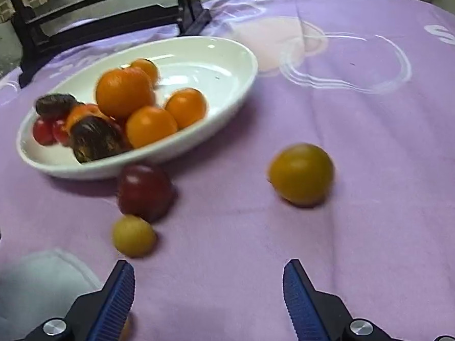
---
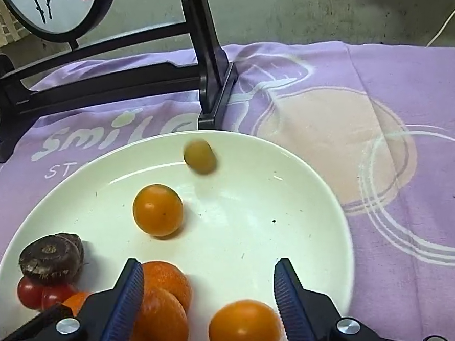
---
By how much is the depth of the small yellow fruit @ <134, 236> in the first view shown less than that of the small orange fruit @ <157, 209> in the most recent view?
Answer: 3.4 centimeters
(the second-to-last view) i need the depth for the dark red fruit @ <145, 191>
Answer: ~19.8 centimeters
